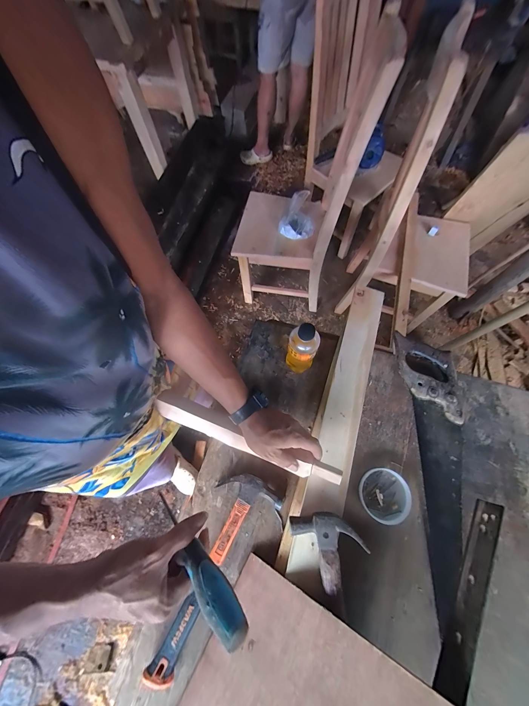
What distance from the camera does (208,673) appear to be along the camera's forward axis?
381 millimetres

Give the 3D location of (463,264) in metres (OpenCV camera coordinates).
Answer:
(0.922, -0.412, 1.124)

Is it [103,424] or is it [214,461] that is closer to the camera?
[103,424]

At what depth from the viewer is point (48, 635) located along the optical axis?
101.1 centimetres

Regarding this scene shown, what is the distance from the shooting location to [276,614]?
38.9cm

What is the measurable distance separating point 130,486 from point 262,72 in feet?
8.792

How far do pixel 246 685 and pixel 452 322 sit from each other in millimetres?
1723

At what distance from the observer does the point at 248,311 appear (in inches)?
61.91

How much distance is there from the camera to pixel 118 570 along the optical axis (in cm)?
25.4

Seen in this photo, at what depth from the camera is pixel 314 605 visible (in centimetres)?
38.0

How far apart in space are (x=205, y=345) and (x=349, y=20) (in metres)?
1.714

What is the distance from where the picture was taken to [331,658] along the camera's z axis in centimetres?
35.0

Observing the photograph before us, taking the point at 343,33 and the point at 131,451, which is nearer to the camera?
the point at 131,451

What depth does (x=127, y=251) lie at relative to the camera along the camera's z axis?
0.252 m

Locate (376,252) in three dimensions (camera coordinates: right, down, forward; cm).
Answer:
(50.7, -45.7, 110.0)

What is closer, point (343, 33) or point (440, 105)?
point (440, 105)

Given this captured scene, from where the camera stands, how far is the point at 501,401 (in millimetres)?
532

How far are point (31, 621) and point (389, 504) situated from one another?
0.516m

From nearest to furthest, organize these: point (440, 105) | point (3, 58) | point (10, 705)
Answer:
point (3, 58) → point (440, 105) → point (10, 705)

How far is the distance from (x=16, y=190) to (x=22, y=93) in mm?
49

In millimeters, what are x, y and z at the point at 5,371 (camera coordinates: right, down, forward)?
(-189, 13, 177)

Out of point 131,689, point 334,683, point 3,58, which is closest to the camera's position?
point 3,58

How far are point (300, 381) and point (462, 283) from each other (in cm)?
100.3
